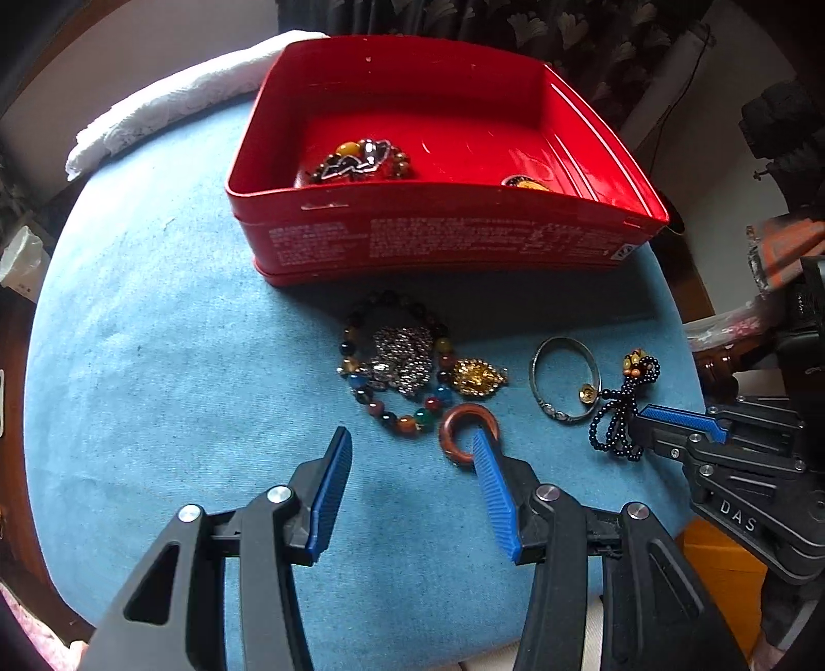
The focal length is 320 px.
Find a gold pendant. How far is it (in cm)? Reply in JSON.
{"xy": [477, 378], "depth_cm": 15.4}
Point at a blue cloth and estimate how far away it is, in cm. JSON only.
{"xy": [179, 381], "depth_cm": 13.5}
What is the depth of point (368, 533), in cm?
12.7
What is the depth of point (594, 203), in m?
0.124
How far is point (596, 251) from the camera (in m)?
0.167
